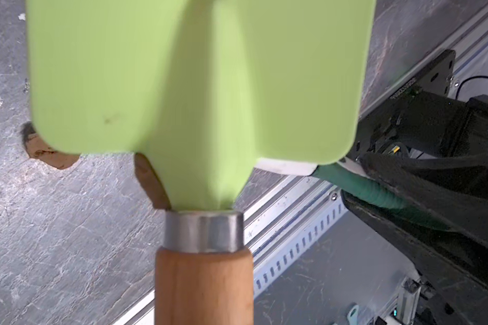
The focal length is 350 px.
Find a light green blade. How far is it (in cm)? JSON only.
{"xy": [202, 1], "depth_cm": 6.9}
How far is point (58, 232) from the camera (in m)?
0.236
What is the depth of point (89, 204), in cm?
24.0
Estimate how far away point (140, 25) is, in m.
0.067
